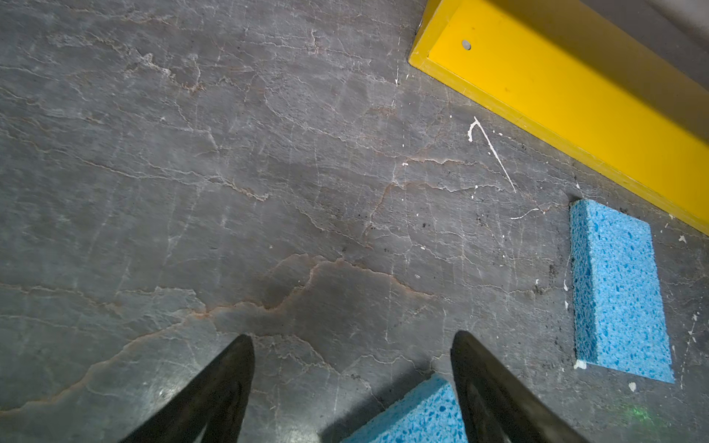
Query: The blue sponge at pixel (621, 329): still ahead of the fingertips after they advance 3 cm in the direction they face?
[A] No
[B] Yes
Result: [B] Yes
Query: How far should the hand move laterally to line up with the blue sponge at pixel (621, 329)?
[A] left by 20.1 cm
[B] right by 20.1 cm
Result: [B] right by 20.1 cm
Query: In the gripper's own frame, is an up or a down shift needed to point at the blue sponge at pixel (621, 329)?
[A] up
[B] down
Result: [B] down
